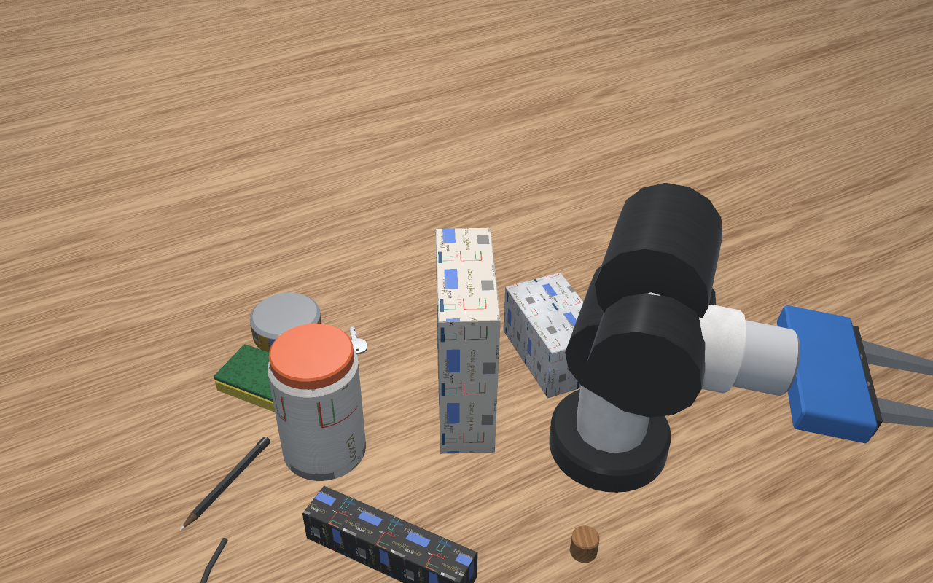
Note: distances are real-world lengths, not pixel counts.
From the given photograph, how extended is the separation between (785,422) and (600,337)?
14.53 inches

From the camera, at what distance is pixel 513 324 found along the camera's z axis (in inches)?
42.96

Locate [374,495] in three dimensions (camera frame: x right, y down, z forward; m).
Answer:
(-0.095, 0.211, 0.938)

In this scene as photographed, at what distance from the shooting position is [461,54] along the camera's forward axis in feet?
5.678

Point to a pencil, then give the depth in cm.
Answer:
(227,481), 93.9 cm

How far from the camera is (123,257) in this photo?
1240 mm

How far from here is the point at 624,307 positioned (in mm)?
775

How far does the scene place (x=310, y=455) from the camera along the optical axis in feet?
3.014

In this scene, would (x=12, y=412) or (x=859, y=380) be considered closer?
(x=859, y=380)

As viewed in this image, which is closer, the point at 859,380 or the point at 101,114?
the point at 859,380

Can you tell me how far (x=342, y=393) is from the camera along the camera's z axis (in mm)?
879

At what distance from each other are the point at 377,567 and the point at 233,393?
0.289 meters

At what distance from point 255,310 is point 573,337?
0.447 meters

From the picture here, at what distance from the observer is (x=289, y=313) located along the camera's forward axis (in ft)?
3.613

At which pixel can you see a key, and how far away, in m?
[358,342], 1.109 m

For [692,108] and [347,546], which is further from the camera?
[692,108]

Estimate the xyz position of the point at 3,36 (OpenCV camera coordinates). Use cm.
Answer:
(-90.4, -49.7, 177.2)

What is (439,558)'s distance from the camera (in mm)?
833

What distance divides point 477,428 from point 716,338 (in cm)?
29.4
